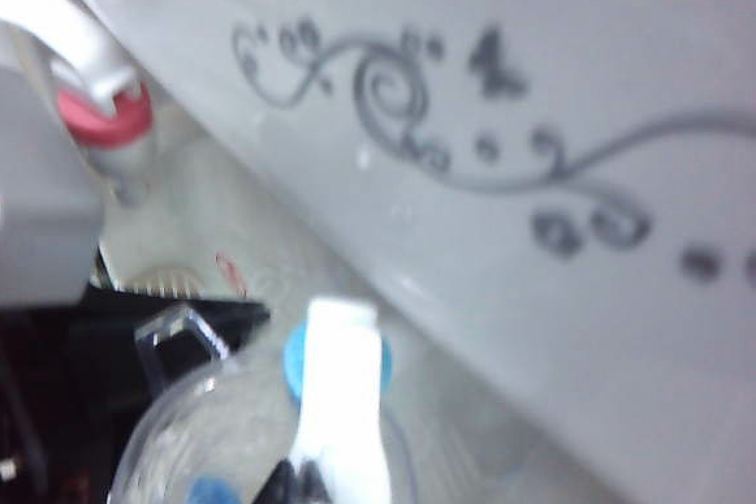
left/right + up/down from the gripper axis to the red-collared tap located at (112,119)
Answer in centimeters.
left 5.9 centimeters, then up 2.2 centimeters

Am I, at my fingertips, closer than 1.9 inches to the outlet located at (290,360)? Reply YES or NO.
YES

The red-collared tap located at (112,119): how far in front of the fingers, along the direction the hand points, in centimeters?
about 9.7 centimeters

